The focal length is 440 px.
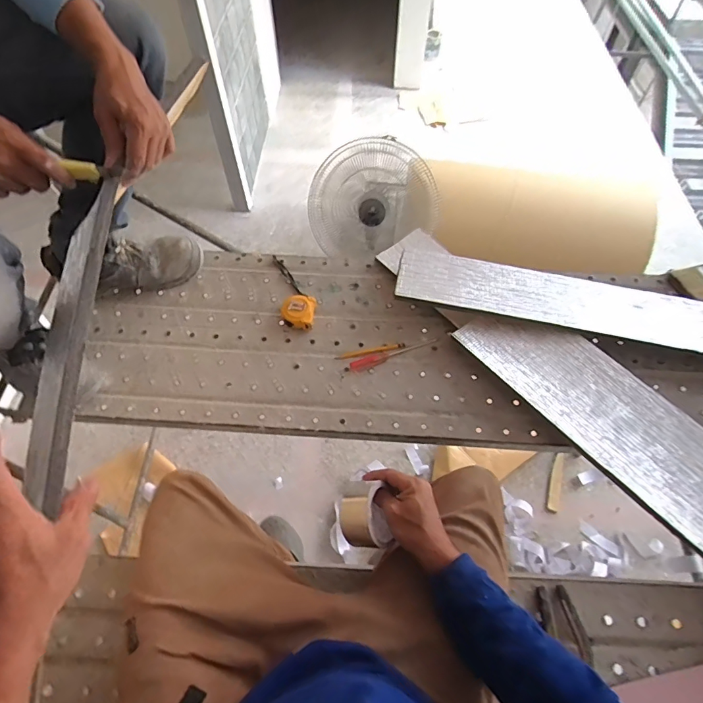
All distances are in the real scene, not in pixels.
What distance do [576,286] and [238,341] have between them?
2.248 feet

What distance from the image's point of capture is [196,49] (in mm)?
2057

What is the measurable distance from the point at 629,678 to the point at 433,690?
0.303 meters

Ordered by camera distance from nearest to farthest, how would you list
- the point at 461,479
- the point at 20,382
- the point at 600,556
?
the point at 461,479 → the point at 20,382 → the point at 600,556

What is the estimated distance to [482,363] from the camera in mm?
817

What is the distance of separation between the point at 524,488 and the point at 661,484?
1.303 meters

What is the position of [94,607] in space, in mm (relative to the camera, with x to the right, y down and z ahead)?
(-388, 387, 661)

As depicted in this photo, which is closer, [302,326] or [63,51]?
[63,51]

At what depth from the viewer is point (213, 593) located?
544 millimetres

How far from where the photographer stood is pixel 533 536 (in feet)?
5.849

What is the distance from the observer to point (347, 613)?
1.816 feet

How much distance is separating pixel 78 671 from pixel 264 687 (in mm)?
331

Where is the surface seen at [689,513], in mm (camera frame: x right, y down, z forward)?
(507, 243, 658)

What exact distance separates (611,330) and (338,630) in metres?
0.698

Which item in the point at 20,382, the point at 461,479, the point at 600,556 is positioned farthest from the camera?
the point at 600,556

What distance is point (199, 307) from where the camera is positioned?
0.938 m

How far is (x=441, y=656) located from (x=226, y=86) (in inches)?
104.74

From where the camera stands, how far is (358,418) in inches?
31.86

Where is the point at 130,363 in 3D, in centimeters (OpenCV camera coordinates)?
(-44.2, 2.4, 87.4)

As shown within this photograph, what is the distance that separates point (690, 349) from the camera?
2.612 ft

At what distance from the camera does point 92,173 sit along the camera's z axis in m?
0.560

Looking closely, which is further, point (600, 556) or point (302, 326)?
point (600, 556)

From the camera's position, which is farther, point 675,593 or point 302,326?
point 302,326
